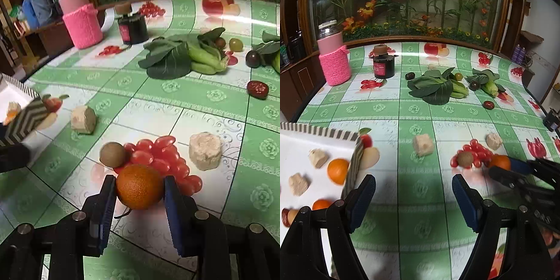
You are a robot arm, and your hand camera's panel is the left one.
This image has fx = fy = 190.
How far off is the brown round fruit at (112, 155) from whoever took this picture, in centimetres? Around 15.2 centimetres.
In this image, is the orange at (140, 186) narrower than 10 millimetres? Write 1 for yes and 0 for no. 0
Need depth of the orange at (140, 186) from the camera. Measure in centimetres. 10.1 centimetres from the camera.
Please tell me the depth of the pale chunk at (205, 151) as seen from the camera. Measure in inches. Its depth is about 5.2 inches.
